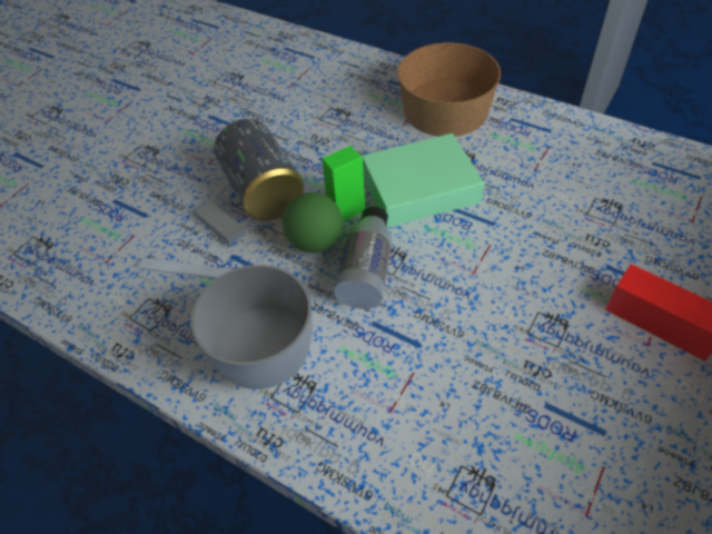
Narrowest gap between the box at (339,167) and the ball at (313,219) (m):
0.004 m
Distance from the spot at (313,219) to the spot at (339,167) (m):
0.064 m
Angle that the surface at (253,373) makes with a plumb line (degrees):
5°
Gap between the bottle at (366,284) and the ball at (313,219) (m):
0.008 m
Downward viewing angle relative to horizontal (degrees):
52°
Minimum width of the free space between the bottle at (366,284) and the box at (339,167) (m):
0.022 m
